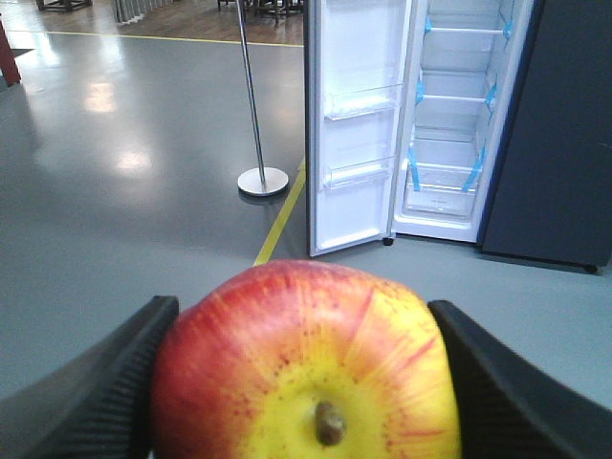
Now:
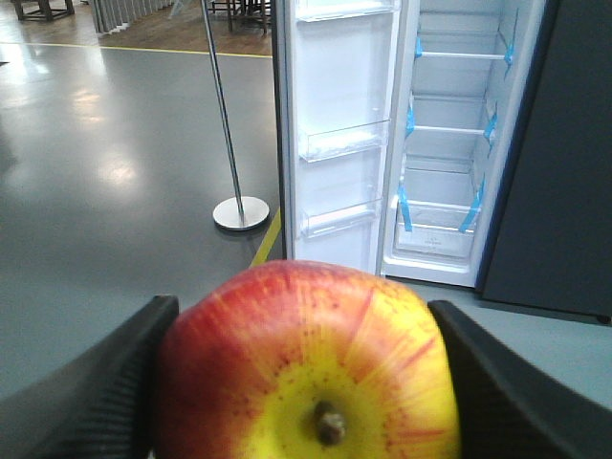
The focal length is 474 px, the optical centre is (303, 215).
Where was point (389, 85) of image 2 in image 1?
[403, 54]
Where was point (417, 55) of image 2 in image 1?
[427, 31]
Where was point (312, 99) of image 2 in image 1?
[336, 65]
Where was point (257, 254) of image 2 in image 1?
[279, 216]
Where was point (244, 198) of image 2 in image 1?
[266, 168]
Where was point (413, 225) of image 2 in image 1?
[421, 185]
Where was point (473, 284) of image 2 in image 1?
[474, 239]
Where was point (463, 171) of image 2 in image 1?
[466, 140]
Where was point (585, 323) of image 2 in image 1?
[574, 273]
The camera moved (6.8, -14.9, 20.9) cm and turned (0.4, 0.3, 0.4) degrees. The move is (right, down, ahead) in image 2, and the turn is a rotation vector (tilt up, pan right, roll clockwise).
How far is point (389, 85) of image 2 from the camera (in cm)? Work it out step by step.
In image 1: (403, 54)
Lens distortion: small
With the camera's turn undone = (403, 54) rotated by (-0.4, -0.3, -0.4) degrees = (399, 57)
Shift in y = 57 - 85 = -28 px
Pixels from centre = 57 - 215 = -158 px
Depth = (focal length * move down - pixels from centre * move ahead) / shift = (474 * (-14.9) - (-158) * 20.9) / (-28) = (-7062.6 - (-3302.2)) / (-28) = -3760.4 / (-28) = 134.3 cm
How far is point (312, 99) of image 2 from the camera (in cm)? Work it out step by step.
In image 1: (336, 65)
Lens distortion: small
With the camera's turn undone = (336, 65) rotated by (-0.4, -0.3, -0.4) degrees = (332, 68)
Shift in y = 68 - 99 = -31 px
Pixels from centre = 68 - 215 = -147 px
Depth = (focal length * move down - pixels from centre * move ahead) / shift = (474 * (-14.9) - (-147) * 20.9) / (-31) = (-7062.6 - (-3072.3)) / (-31) = -3990.3 / (-31) = 128.7 cm
